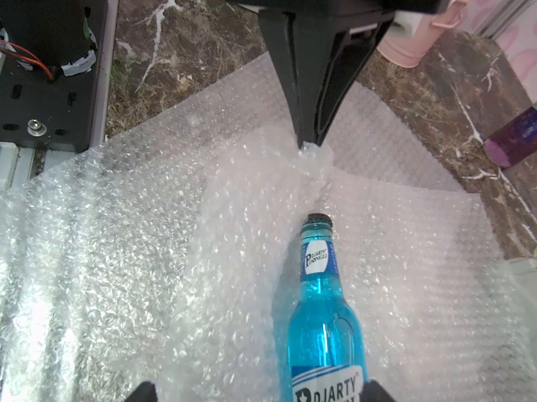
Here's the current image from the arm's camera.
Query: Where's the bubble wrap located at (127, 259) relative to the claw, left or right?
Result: left
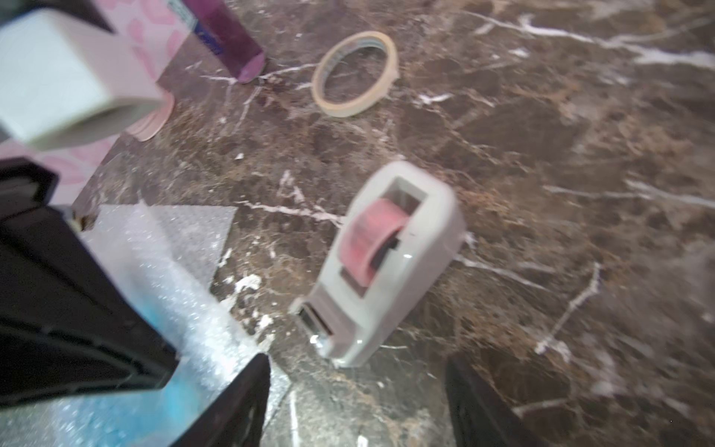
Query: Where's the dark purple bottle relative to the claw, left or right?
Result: left
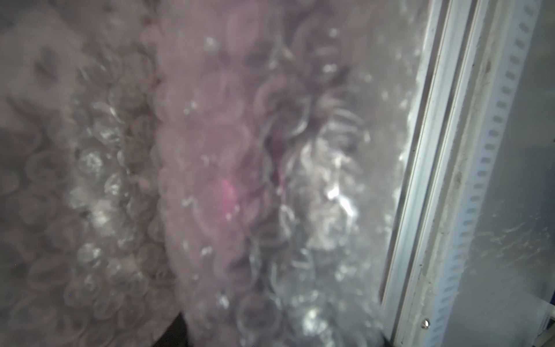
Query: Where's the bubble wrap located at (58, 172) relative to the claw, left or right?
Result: left
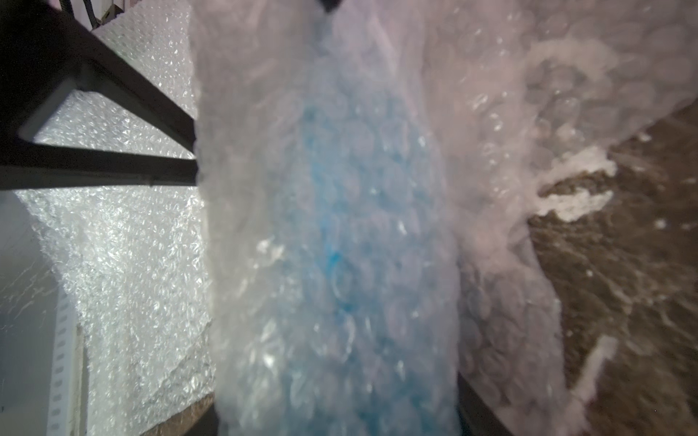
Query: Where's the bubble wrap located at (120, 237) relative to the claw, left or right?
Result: left
